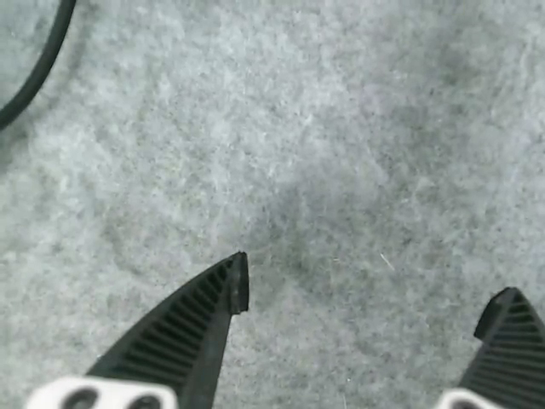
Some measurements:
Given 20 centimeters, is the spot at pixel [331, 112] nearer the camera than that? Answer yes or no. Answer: Yes.
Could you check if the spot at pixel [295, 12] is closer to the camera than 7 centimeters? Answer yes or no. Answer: No.
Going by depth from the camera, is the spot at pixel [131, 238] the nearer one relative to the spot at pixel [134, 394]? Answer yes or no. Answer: No.
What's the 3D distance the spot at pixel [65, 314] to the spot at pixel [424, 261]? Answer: About 12.8 centimeters.
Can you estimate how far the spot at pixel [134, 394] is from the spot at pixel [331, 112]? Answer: About 10.3 centimeters.
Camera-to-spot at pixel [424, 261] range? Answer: About 14.3 centimeters.
